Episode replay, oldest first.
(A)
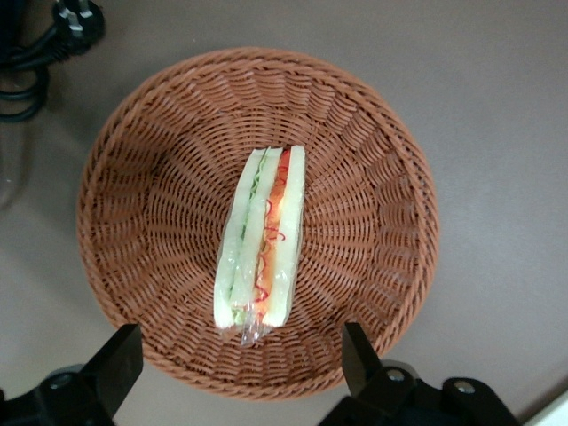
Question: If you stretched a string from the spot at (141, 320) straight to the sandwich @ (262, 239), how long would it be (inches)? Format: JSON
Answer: {"result_in": 6.2}

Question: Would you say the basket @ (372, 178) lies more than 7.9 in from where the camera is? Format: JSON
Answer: {"result": true}

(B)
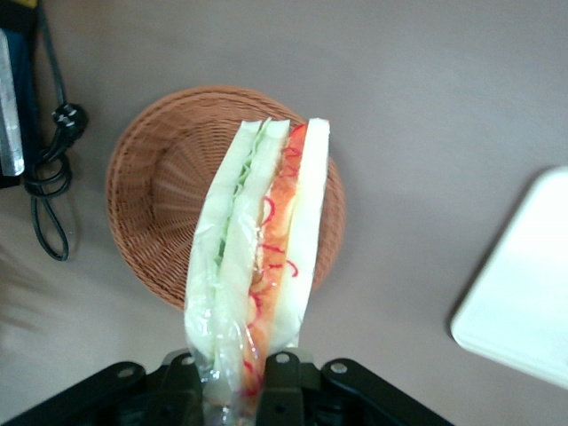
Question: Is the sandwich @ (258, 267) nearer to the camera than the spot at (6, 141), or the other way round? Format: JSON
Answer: {"result": "sandwich @ (258, 267)"}

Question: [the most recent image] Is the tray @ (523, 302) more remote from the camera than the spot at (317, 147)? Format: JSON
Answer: {"result": true}

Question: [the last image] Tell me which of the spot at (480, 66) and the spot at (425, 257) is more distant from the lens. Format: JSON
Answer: {"result": "spot at (425, 257)"}

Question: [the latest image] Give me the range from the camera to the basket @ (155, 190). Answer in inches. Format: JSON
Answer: {"result_in": 18.0}

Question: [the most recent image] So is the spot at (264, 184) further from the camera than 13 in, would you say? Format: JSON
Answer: {"result": false}

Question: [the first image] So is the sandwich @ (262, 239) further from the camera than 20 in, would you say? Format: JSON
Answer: {"result": false}

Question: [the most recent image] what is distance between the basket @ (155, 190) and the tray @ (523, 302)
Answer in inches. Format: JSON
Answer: {"result_in": 20.3}

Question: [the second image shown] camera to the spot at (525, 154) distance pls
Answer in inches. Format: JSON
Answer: {"result_in": 16.2}

